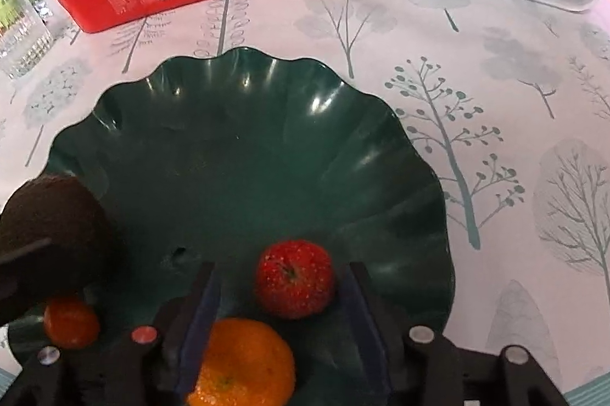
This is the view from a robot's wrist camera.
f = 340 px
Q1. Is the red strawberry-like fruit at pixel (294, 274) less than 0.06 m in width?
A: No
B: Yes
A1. B

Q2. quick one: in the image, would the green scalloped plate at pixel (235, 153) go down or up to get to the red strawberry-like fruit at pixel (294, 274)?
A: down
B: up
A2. A

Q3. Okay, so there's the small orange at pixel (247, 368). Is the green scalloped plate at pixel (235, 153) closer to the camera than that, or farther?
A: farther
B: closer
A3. A

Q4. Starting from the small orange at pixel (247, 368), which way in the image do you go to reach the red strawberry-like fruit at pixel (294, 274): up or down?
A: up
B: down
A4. A

